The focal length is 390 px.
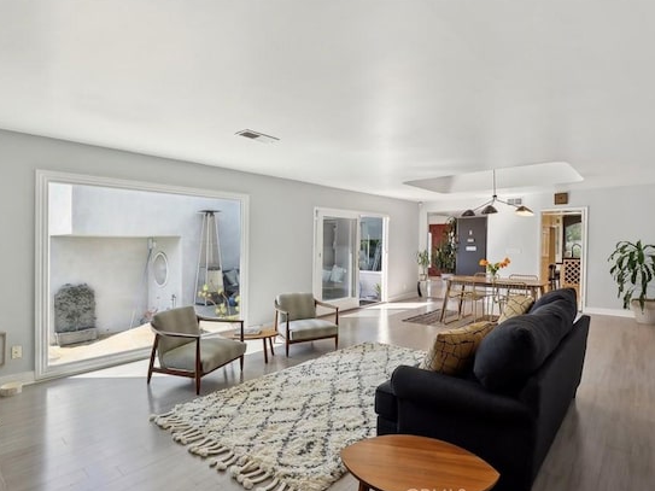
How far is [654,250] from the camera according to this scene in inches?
265

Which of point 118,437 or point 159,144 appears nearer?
point 118,437

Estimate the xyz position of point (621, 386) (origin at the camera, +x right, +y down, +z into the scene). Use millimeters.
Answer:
(2828, 1356, 3646)

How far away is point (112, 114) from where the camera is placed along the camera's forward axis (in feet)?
10.6

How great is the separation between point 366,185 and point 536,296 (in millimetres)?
3385

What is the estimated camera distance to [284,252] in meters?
6.45

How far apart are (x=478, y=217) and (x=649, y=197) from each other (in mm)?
4607

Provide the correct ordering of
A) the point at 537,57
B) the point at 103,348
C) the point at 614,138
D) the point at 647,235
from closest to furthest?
the point at 537,57 → the point at 614,138 → the point at 103,348 → the point at 647,235

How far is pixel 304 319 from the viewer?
5.29 meters

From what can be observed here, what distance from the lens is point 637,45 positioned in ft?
6.47

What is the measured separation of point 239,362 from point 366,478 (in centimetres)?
319

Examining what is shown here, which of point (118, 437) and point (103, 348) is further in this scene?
point (103, 348)

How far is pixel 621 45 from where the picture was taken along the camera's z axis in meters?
1.97

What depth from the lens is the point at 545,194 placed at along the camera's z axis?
314 inches

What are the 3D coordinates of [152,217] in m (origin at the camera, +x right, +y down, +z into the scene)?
(-2.78, -0.44, 6.34)

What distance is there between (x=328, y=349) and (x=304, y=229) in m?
2.39

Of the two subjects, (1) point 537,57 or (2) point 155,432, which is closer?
(1) point 537,57

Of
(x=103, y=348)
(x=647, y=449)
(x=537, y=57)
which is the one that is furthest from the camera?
(x=103, y=348)

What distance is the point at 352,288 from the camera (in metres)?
8.09

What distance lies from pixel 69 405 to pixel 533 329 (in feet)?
12.0

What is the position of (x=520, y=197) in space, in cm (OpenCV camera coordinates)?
(420, -105, 837)

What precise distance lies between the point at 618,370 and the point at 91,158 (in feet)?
20.0

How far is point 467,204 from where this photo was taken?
924cm
